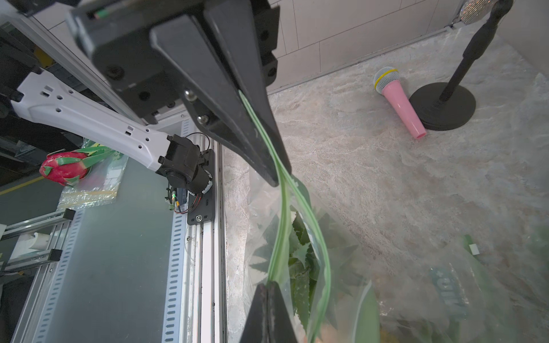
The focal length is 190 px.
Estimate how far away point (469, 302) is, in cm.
28.8
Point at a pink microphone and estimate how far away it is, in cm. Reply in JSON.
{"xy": [387, 86], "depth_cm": 43.9}
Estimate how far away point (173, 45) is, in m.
0.086
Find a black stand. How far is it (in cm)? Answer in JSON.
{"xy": [443, 103], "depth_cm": 40.7}
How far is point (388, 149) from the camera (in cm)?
41.9
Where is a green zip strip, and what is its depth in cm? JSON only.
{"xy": [275, 270], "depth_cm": 10.5}
